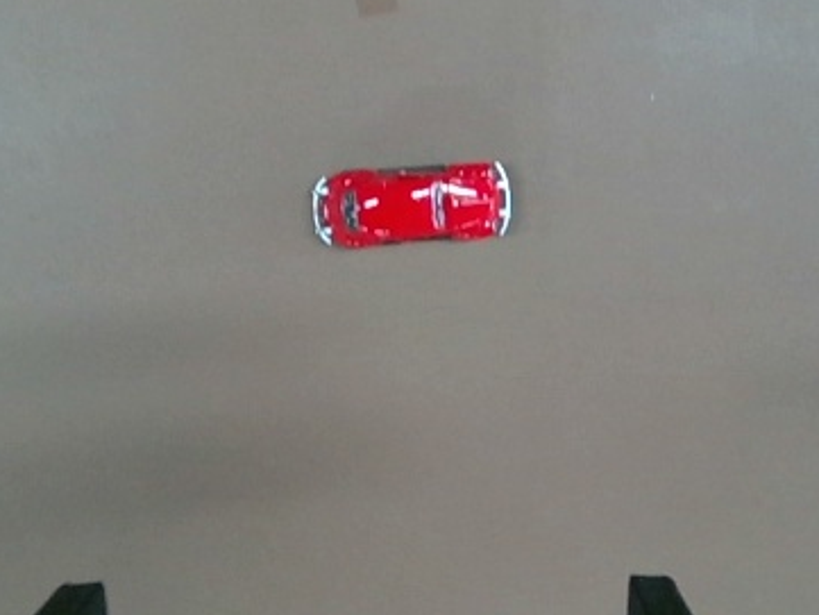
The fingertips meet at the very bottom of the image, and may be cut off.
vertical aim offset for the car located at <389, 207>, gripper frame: 64 mm up
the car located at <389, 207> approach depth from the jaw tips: 354 mm
